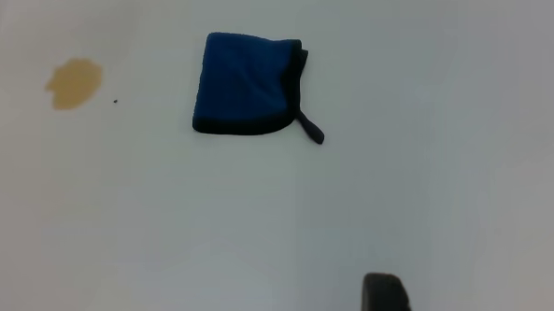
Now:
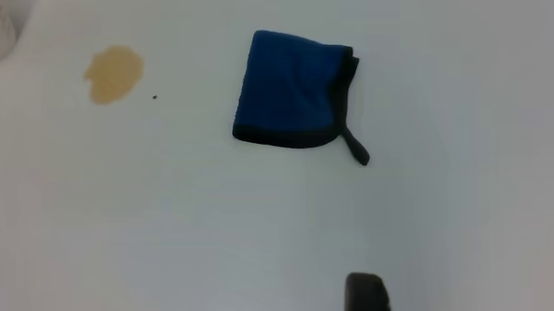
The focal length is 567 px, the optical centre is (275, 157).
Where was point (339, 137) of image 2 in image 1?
[295, 121]
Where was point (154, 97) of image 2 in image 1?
[115, 101]
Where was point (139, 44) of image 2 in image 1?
[98, 55]
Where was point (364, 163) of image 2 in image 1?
[320, 142]
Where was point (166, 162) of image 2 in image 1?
[130, 157]
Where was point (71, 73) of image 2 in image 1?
[33, 86]
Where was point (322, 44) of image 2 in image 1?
[272, 40]
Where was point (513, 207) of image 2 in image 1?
[461, 169]
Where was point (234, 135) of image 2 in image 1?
[195, 128]
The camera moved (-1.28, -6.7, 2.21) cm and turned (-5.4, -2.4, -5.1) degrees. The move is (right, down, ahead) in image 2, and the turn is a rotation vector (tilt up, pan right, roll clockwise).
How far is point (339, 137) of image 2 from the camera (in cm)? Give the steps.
Match in image 1: (295, 121)
Lens distortion: small
Corrected for the turn = (295, 121) rotated by (5.4, 2.4, 5.1) degrees = (325, 70)
Shift in y = 70 - 137 = -67 px
Pixels from centre = 70 - 157 = -87 px
Depth = (focal length * move down - pixels from centre * move ahead) / shift = (567 * (-6.7) - (-87) * 2.21) / (-67) = (-3798.9 - (-192.27)) / (-67) = -3606.63 / (-67) = 53.8 cm
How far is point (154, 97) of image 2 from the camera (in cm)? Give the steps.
Match in image 1: (115, 101)
Lens distortion: small
Corrected for the turn = (115, 101) rotated by (5.4, 2.4, 5.1) degrees = (146, 34)
Shift in y = 34 - 97 = -63 px
Pixels from centre = 34 - 157 = -123 px
Depth = (focal length * move down - pixels from centre * move ahead) / shift = (567 * (-6.7) - (-123) * 2.21) / (-63) = (-3798.9 - (-271.83)) / (-63) = -3527.07 / (-63) = 56.0 cm
